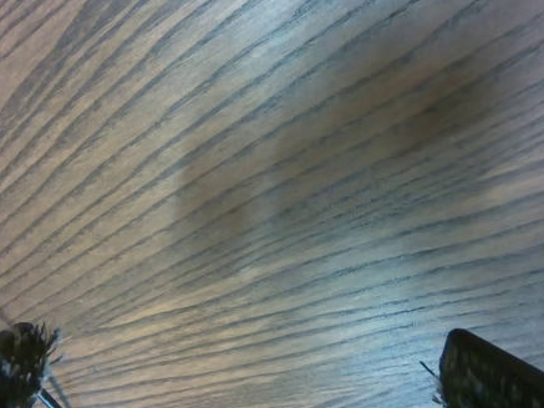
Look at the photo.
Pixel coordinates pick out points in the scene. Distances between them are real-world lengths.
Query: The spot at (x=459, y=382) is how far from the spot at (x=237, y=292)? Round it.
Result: approximately 0.10 m
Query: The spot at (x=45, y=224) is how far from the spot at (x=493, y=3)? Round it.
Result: approximately 0.19 m
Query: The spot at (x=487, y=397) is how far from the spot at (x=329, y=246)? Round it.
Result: approximately 0.08 m
